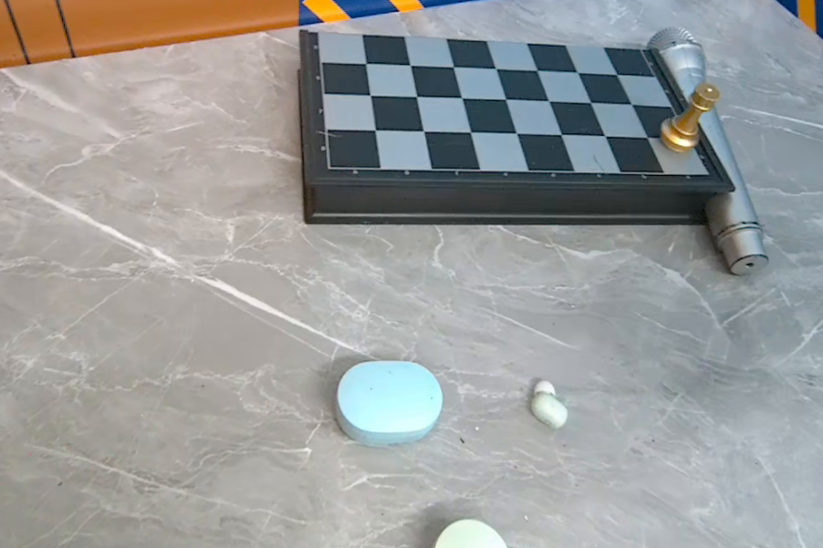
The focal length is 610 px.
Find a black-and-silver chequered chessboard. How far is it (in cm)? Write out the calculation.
Pixel: (441, 128)
Edges: (301, 126), (659, 127)
Span in the image = sqrt((659 - 301)^2 + (127 - 126)^2) = 358 px
Physical span: about 28.0 cm
Depth = focal length * physical span / span in the image = 610 * 28.0 / 358 = 47.7 cm
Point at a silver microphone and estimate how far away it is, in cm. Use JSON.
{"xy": [734, 222], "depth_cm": 45.3}
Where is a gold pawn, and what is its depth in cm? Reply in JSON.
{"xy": [679, 135], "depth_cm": 46.6}
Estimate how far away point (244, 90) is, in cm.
50.4
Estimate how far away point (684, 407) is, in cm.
39.0
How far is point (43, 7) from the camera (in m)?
0.49
